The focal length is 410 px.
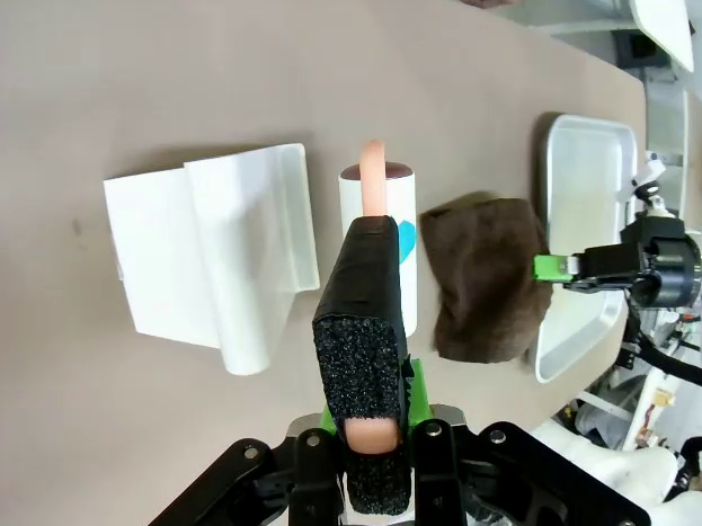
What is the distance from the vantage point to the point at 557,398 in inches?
25.00

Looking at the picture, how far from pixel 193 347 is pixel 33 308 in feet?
0.392

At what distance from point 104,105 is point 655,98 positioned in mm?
3936

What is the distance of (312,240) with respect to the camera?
0.944ft

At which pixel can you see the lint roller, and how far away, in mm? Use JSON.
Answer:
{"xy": [379, 237], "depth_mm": 145}

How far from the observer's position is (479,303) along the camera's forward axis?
38.6 cm

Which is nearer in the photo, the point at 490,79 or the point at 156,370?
the point at 156,370

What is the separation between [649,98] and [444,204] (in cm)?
369.2

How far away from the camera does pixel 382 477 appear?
0.344 feet

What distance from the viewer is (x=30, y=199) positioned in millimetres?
195

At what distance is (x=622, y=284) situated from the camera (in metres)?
0.312

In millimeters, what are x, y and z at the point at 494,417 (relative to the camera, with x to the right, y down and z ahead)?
(202, 217, 522)

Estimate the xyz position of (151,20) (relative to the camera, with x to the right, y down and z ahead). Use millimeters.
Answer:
(-128, -157, 209)

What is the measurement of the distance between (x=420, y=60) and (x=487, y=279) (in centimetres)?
21.5

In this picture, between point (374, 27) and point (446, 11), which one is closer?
point (374, 27)

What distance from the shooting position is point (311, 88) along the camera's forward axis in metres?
0.281

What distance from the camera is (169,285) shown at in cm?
21.8

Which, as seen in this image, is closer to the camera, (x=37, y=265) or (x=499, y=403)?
(x=37, y=265)
